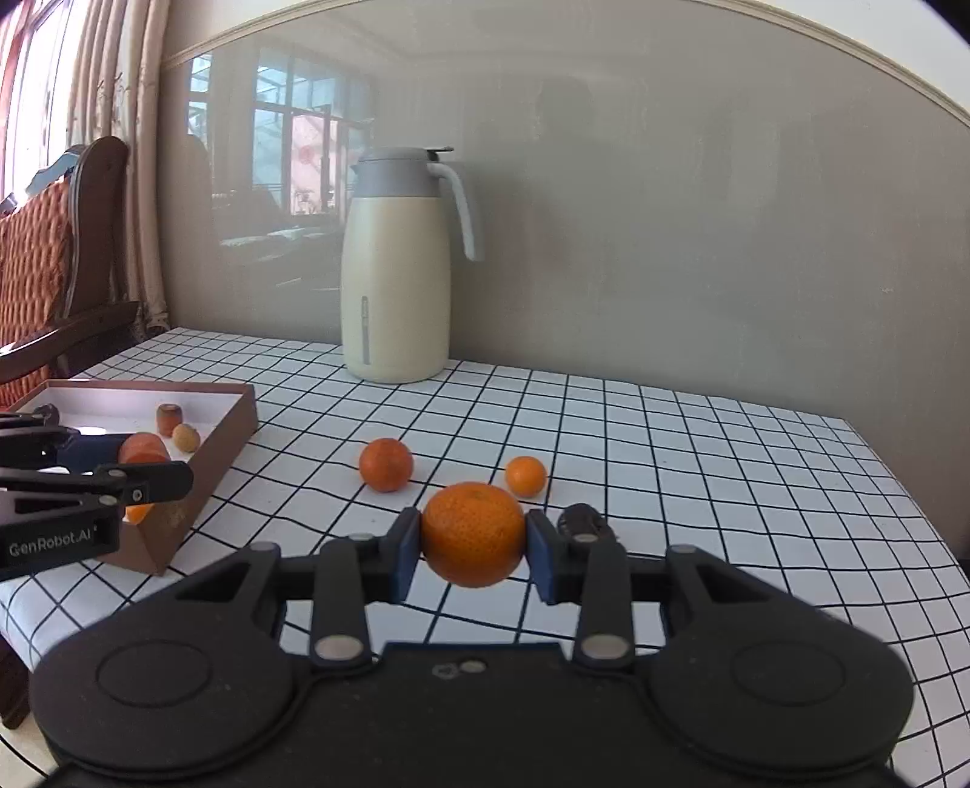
**Which half of the picture (left or right) would you mask so that the small yellow-brown round fruit at (187, 439) disappears?**
Left

**Sweeping your eyes right to left across the picture, which one do you see second, the small yellow-brown round fruit at (187, 439) or the small orange fruit at (385, 464)?**
The small yellow-brown round fruit

